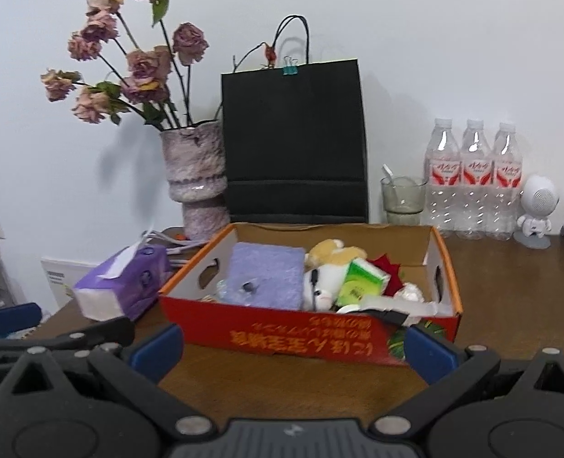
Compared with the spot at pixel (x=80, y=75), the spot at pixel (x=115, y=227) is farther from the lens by 36.3 cm.
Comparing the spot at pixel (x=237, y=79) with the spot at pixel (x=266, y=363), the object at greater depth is the spot at pixel (x=237, y=79).
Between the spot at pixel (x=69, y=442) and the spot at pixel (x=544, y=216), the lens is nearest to the spot at pixel (x=69, y=442).
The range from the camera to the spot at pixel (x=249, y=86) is 56.4 cm.
